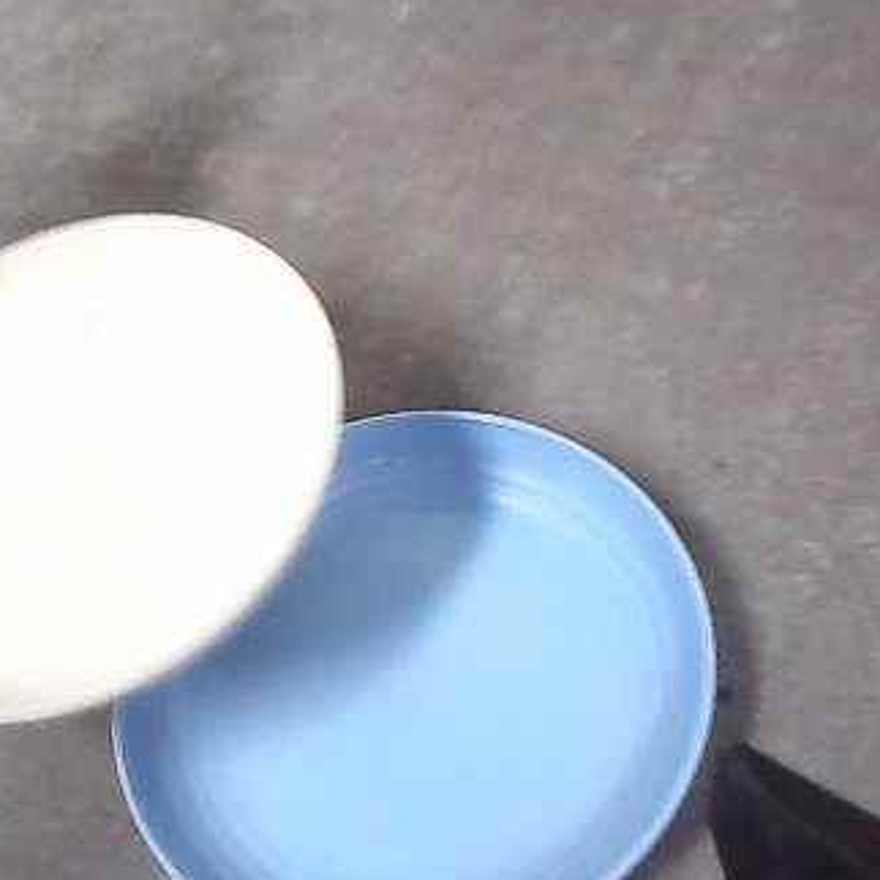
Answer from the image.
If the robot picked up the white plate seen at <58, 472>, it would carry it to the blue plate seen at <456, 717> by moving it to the right in the frame.
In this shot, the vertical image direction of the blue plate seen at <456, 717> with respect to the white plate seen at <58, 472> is down.
